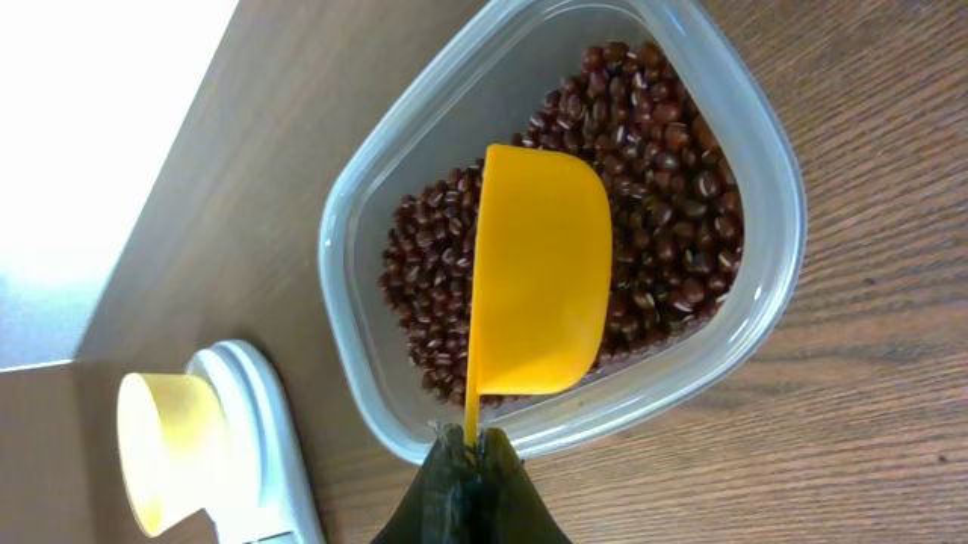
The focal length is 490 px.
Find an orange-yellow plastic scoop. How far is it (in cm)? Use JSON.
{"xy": [542, 259], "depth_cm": 10.1}
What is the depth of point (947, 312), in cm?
13.2
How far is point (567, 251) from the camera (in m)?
0.103
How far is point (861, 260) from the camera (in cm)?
14.3
